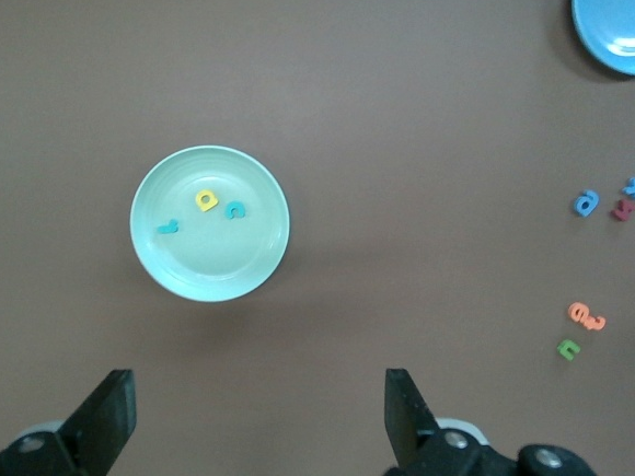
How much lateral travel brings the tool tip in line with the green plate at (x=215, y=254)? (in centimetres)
From here, 8.6 cm left.
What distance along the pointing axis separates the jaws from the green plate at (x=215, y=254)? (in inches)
I'd say 15.5 in.
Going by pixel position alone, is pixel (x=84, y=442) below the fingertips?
Yes.
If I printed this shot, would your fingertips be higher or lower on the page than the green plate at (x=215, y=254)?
The fingertips are lower in the shot.
